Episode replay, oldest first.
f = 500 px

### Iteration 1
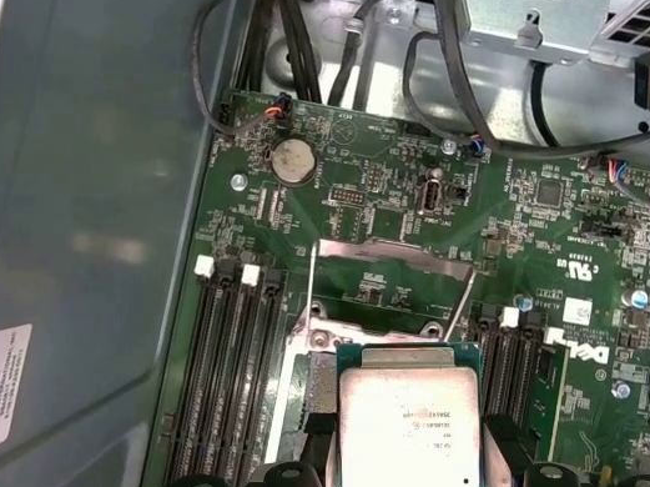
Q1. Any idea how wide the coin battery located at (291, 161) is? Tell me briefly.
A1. Somewhere near 0.8 in.


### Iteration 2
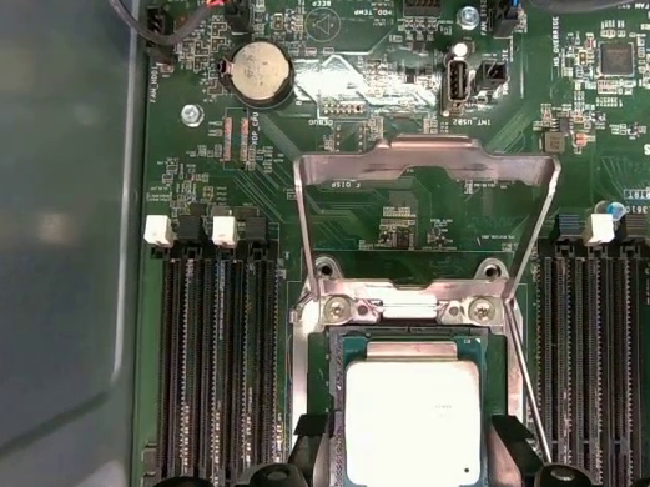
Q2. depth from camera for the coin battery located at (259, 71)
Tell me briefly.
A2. 6.5 in or so.

